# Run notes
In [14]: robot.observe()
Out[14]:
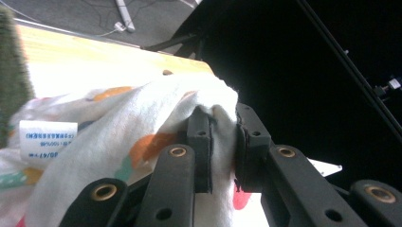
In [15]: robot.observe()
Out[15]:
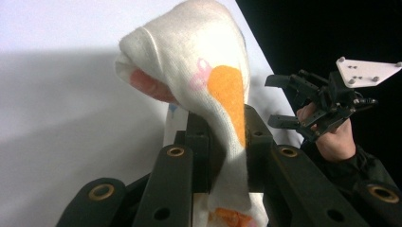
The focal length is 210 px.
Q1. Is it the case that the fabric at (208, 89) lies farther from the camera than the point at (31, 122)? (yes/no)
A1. No

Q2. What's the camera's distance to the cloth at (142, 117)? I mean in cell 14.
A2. ~10.1 cm

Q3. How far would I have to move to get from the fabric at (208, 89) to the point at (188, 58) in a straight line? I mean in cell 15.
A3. ~1.4 cm

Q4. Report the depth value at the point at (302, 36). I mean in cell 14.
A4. ~116.9 cm

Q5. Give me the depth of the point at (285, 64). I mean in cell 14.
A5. ~124.7 cm

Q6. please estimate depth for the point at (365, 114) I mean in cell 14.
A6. ~103.8 cm

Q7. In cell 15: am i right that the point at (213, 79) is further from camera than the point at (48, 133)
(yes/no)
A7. No

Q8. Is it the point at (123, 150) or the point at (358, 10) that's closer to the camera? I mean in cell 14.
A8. The point at (123, 150)

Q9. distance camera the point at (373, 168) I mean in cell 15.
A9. ~34.9 cm

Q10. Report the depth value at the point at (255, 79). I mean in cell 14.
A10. ~138.7 cm

